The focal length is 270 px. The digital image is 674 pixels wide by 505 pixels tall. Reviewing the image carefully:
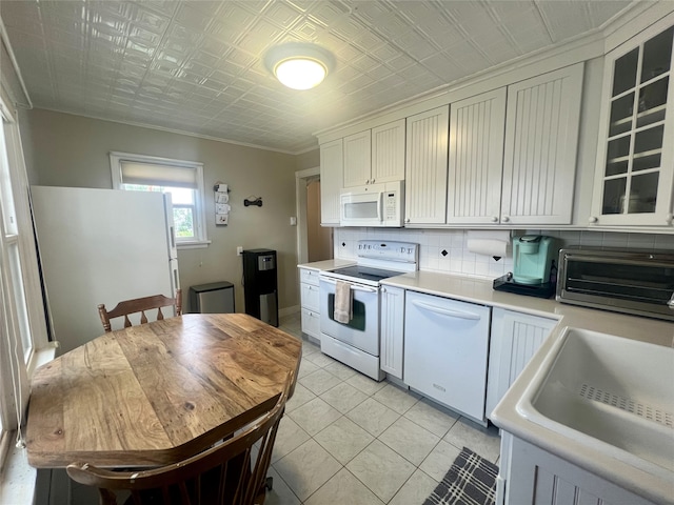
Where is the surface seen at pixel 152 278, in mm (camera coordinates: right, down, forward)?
(-1574, 220, 2330)

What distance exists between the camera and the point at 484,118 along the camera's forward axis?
1.92 meters

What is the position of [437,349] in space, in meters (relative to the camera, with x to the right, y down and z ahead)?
(0.73, 0.70, 1.98)

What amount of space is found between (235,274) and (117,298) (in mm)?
1424

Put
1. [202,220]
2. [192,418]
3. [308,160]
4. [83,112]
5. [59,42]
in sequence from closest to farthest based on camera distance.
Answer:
[192,418] → [59,42] → [83,112] → [202,220] → [308,160]

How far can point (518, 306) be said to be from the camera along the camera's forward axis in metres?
1.56

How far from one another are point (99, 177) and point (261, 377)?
2.72 meters

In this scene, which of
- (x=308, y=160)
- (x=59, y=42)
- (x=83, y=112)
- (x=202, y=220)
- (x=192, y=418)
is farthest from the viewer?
(x=308, y=160)

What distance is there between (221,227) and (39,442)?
2.82 metres

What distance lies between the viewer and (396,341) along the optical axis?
7.25 feet

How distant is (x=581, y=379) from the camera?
3.64 feet

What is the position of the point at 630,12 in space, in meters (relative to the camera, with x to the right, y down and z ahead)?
(1.37, -1.12, 1.28)

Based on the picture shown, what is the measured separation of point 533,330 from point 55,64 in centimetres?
329

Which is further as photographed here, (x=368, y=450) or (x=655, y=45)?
(x=368, y=450)

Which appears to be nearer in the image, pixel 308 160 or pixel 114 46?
pixel 114 46

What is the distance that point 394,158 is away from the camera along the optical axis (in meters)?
2.46

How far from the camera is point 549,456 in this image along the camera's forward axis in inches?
26.6

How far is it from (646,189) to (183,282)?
12.3 ft

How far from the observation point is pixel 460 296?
1.78 metres

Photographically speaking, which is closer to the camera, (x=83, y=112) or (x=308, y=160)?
(x=83, y=112)

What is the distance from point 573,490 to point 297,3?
6.45ft

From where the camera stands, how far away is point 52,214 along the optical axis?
75.7 inches

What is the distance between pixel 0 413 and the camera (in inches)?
34.0
